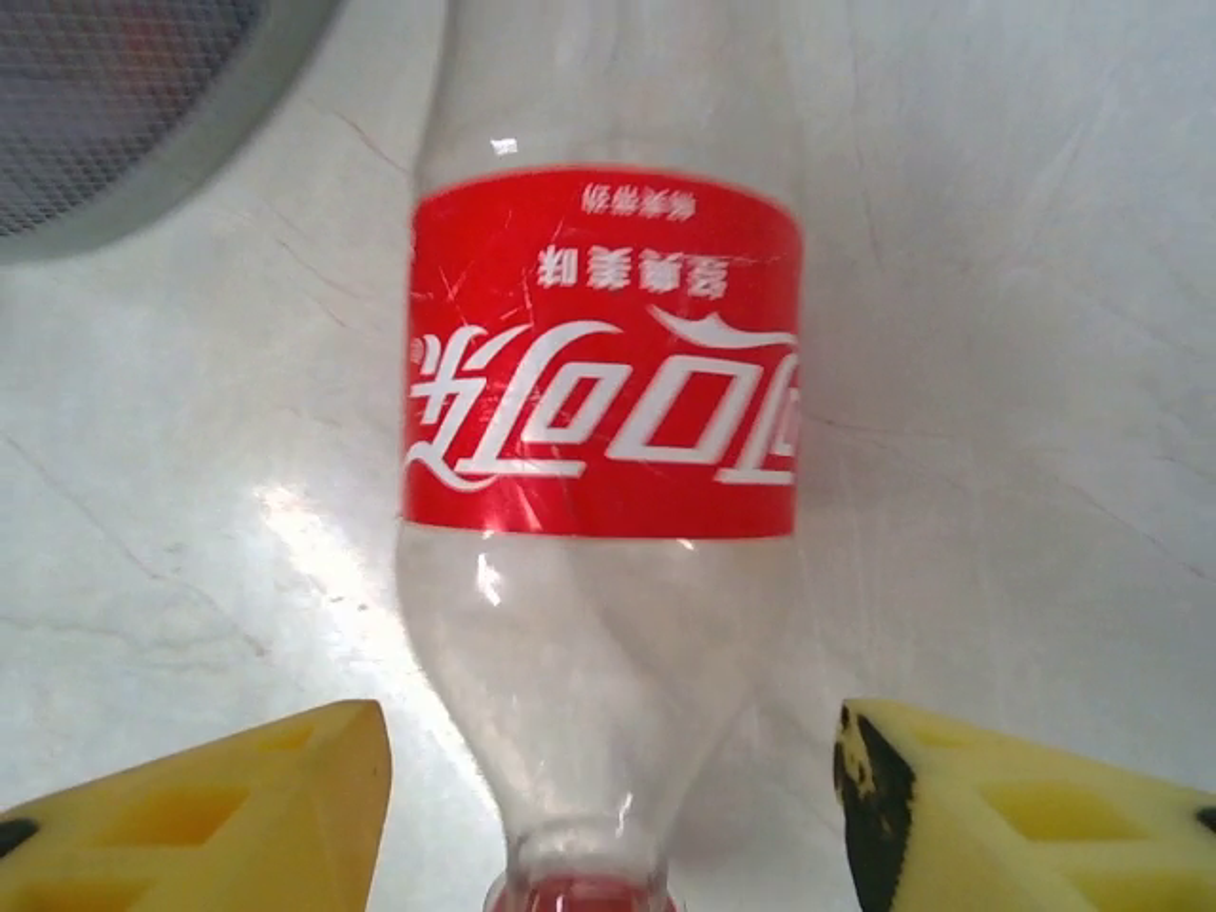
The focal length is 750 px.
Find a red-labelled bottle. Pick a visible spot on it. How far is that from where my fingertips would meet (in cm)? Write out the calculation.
Where the fingertips would meet: pixel (611, 740), depth ≈ 9.3 cm
Red-labelled bottle: pixel (597, 559), depth ≈ 9.3 cm
Ahead = object depth − fingertip depth = 9.3 − 9.3 = 0.0 cm
Right of the fingertips ≈ -0.2 cm
Down from the fingertips ≈ -2.2 cm
Total distance = √(ahead² + right² + down²) = √(0.0² + (-0.2)² + (-2.2)²) = 2.2 cm
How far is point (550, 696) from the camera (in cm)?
9.5
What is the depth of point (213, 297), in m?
0.183
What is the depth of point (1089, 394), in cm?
12.8
